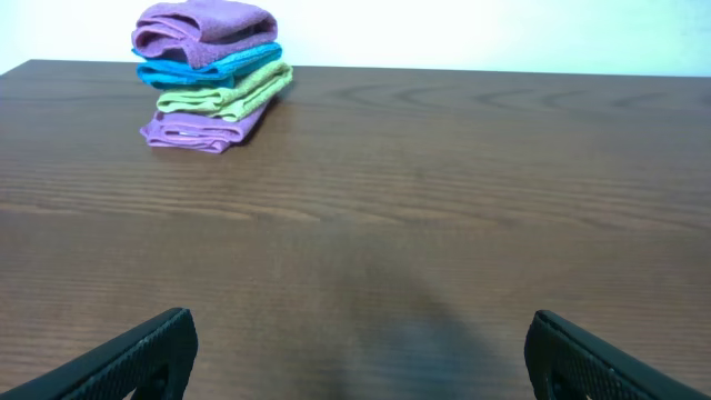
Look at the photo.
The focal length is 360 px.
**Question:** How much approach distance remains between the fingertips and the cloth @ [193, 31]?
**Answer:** 32.9 centimetres

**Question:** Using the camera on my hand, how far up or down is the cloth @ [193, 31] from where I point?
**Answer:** Up by 6.6 centimetres

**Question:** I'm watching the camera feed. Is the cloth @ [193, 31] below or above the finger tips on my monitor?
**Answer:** Above

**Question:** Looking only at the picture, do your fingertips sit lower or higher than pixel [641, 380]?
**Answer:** Higher

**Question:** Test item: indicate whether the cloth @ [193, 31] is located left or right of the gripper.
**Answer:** Left

